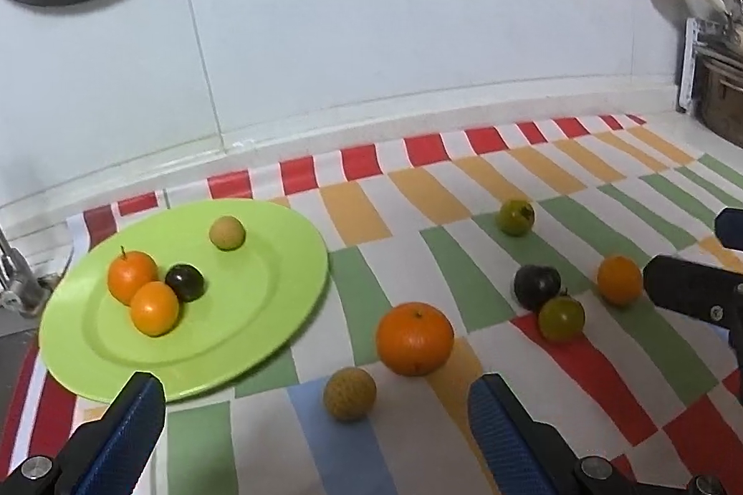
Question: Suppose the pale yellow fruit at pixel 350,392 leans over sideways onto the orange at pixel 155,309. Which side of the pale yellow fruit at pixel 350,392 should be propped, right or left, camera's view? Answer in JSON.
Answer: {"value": "left"}

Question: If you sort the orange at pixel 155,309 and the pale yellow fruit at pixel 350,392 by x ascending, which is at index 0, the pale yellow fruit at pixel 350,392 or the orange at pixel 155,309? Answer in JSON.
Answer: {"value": "the orange"}

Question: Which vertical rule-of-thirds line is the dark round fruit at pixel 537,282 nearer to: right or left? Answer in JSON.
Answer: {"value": "right"}

